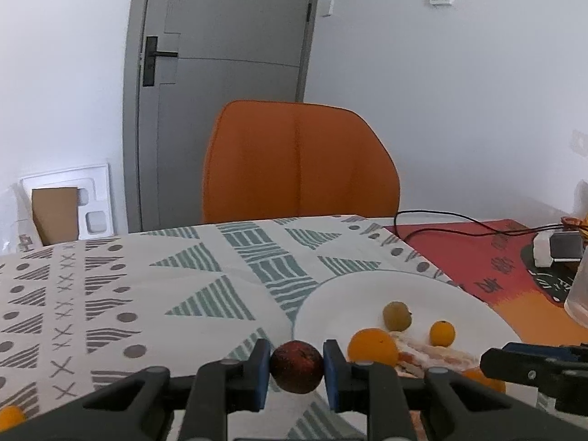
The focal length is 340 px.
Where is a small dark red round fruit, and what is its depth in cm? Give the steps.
Pixel: (295, 365)
Opposite edges: (292, 392), (301, 341)
Apparent span = sqrt((301 - 292)^2 + (392 - 341)^2) = 52 px
Real span: about 2.1 cm
Depth = focal length * real span / apparent span = 340 * 2.1 / 52 = 13.7 cm
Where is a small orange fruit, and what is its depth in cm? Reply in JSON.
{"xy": [371, 344], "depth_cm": 24.1}
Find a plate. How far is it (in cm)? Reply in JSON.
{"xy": [348, 303], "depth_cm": 29.4}
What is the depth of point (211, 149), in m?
0.59
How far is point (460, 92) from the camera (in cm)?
80.1
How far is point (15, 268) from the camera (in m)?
0.30
